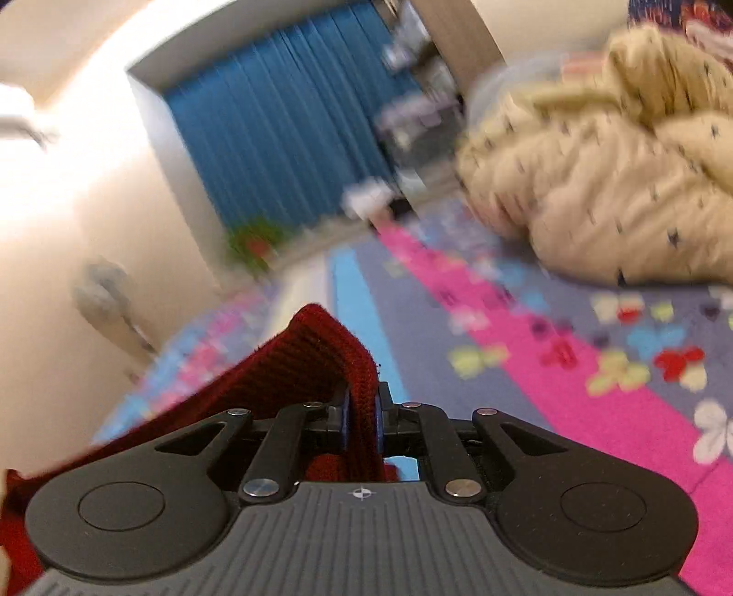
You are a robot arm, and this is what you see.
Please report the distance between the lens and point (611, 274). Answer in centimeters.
41.0 centimeters, roughly.

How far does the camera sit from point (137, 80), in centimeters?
170.1 centimeters.

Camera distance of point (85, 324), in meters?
Roughly 1.623 meters.

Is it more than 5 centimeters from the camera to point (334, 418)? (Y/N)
Y

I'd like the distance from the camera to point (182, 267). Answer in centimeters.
Its depth is about 194.7 centimeters.

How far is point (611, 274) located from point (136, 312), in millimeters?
The distance is about 2360 millimeters.

